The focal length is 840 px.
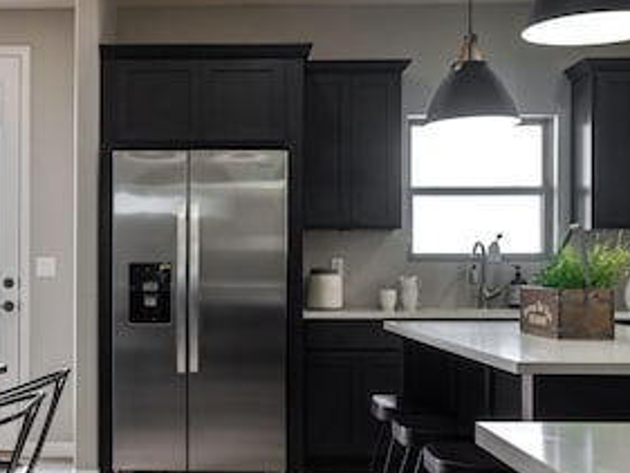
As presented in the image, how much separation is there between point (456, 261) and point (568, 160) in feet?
3.04

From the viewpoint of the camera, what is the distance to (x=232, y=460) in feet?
14.8

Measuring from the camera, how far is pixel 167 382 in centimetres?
448

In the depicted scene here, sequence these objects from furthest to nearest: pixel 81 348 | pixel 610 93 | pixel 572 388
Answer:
pixel 610 93, pixel 81 348, pixel 572 388

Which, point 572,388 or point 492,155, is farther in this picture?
point 492,155

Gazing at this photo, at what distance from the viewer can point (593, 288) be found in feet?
10.1

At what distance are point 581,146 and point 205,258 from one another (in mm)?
2432

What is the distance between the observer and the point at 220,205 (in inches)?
180

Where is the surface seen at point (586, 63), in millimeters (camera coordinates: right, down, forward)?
(1564, -1008, 5274)

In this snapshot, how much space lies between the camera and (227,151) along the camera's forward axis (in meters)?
4.59

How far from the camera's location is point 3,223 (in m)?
5.06

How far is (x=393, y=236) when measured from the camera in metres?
5.45

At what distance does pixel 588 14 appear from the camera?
2.38m

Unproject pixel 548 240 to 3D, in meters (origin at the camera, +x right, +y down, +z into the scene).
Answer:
(1.44, 0.04, 5.57)

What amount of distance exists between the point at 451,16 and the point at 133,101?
7.12 ft

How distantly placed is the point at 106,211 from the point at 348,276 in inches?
65.5

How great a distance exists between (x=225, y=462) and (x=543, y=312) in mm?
2081

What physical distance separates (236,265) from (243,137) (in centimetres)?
71

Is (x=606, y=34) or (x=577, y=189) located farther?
(x=577, y=189)

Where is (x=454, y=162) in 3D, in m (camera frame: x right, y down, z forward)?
(0.86, -0.47, 5.54)

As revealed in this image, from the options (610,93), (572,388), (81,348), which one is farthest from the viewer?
(610,93)

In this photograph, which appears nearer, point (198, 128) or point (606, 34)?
point (606, 34)

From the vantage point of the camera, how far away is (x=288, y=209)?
4.65 meters
